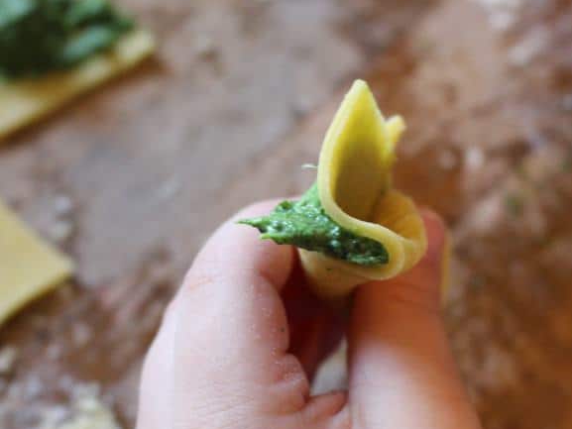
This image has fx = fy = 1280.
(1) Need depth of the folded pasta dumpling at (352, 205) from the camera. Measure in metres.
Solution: about 0.260 metres
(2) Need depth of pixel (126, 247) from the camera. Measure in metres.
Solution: about 0.345 metres
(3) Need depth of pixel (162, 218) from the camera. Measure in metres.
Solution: about 0.349 metres
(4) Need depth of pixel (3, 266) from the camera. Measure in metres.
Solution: about 0.334 metres
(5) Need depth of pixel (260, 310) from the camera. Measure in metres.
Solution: about 0.254 metres
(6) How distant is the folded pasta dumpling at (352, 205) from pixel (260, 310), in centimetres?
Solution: about 2.8 centimetres
